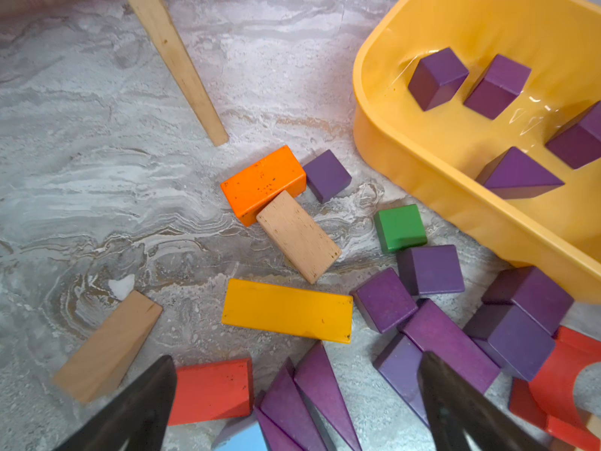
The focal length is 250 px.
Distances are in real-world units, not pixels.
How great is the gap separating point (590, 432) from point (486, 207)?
130 millimetres

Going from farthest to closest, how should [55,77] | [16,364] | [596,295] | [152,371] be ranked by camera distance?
[55,77], [16,364], [596,295], [152,371]

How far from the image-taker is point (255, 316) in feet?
0.581

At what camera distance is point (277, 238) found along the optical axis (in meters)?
0.176

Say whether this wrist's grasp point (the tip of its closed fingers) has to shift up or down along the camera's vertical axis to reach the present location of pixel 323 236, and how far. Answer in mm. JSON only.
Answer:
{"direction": "up", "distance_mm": 42}

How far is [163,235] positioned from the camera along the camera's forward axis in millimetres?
209

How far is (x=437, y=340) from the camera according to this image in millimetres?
171

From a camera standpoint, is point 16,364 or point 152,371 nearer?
point 152,371

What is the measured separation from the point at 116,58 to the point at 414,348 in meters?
0.369

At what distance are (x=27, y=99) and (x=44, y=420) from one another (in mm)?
273

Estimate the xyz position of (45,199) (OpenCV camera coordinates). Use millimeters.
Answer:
(-225, -21, 220)

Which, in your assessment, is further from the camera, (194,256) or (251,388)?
(194,256)

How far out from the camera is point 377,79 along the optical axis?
212mm

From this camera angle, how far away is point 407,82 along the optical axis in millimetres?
234

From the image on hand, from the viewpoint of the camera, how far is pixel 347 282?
196mm

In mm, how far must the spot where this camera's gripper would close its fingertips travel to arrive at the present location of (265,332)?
99

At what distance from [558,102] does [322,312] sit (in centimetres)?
26.1

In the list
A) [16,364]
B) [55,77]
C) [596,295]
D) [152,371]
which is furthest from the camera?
[55,77]

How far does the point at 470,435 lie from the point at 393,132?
0.438ft

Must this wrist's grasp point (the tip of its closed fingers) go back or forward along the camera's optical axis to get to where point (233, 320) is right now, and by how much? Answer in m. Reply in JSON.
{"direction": "forward", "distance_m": 0.081}

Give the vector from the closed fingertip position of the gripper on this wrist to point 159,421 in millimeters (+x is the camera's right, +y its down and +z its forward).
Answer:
(-46, 12, -11)

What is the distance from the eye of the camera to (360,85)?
16.1 cm

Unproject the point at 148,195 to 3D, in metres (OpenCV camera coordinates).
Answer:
(-0.132, -0.025, 0.218)

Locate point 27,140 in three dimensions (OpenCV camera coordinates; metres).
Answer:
(-0.259, -0.076, 0.236)

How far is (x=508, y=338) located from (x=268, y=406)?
0.149 metres

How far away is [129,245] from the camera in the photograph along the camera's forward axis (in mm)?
207

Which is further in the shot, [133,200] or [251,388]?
[133,200]
